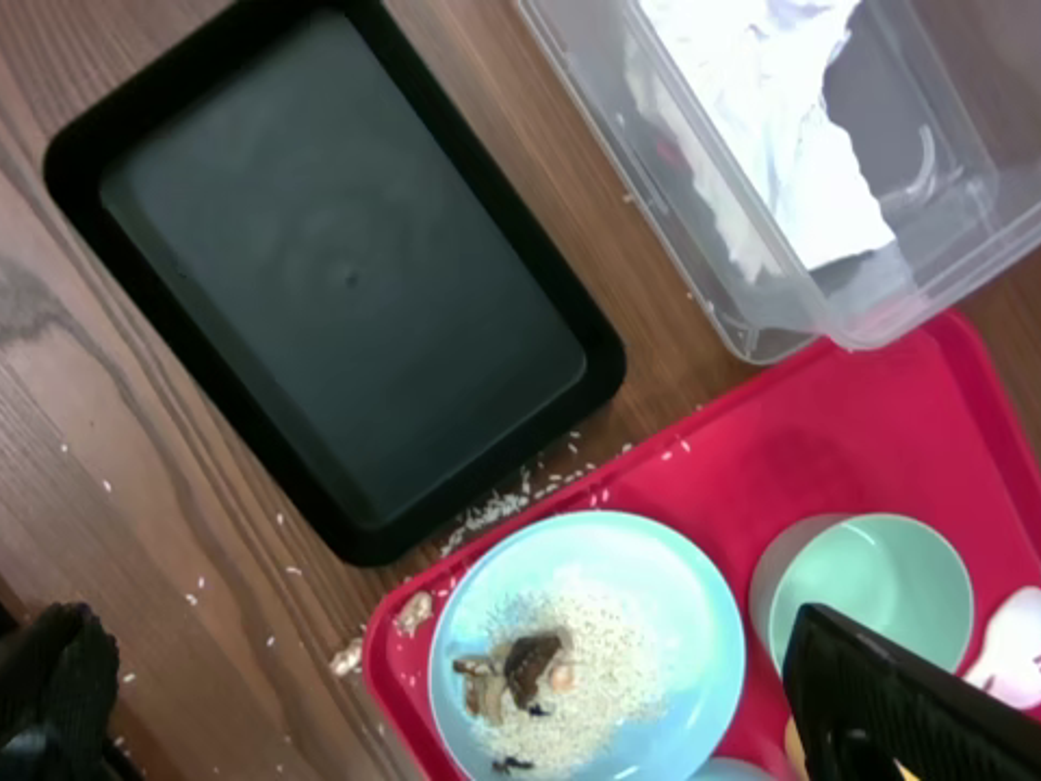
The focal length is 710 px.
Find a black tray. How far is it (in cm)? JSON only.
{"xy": [322, 241], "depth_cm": 39.8}
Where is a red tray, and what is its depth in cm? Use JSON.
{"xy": [862, 432], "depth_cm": 43.0}
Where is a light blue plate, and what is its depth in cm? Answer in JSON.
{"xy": [614, 545], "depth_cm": 41.6}
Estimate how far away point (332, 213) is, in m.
0.40
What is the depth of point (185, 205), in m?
0.39
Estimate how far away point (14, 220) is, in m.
0.38
